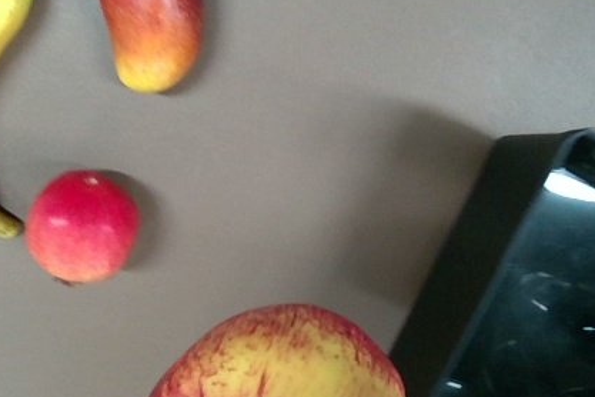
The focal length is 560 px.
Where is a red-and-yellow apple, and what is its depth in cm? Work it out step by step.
Pixel: (84, 217)
Opposite edges: (57, 277), (107, 177)
Size in pixels = √((107 - 57)² + (277 - 177)²) = 112 px
Physical size ≈ 7.8 cm
Distance = focal length · physical size / size in pixels = 560 · 7.8 / 112 = 39.0 cm
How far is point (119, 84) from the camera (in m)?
0.407
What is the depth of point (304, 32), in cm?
40.0
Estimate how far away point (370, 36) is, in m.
0.403
